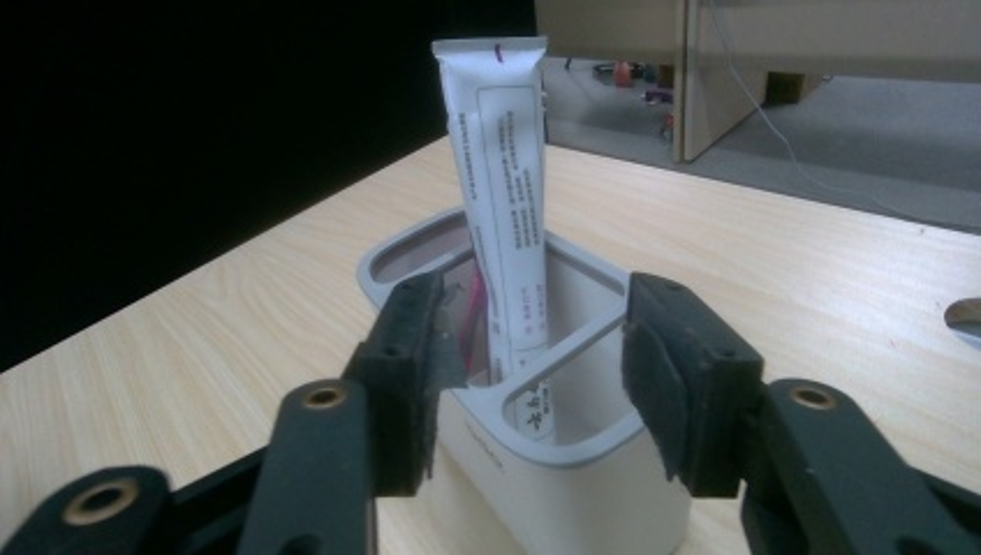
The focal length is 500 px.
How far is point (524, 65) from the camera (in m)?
0.198
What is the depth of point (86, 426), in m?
0.346
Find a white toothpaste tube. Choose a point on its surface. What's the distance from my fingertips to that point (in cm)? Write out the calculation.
Where the fingertips would meet: at (529, 306), depth ≈ 11.2 cm
White toothpaste tube: at (489, 65), depth ≈ 19.4 cm
Ahead = object depth − fingertip depth = 19.4 − 11.2 = 8.2 cm
Right of the fingertips ≈ -0.9 cm
Down from the fingertips ≈ -8.8 cm
Total distance = √(ahead² + right² + down²) = √(8.2² + (-0.9)² + (-8.8)²) = 12.1 cm
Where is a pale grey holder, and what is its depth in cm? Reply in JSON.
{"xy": [581, 496], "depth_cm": 13.3}
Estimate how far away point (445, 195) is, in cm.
51.4
